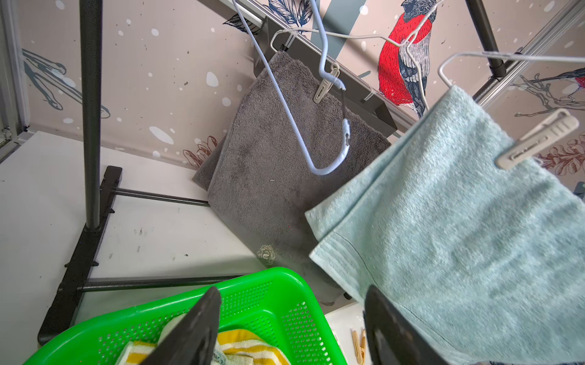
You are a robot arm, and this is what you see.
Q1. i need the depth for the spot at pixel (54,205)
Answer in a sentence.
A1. The spot at pixel (54,205) lies at roughly 36.7 centimeters from the camera.

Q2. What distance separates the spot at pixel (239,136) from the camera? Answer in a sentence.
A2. The spot at pixel (239,136) has a depth from the camera of 40.3 centimeters.

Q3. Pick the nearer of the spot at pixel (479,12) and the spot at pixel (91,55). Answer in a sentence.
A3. Of the spot at pixel (479,12) and the spot at pixel (91,55), the one in front from the camera's view is the spot at pixel (91,55).

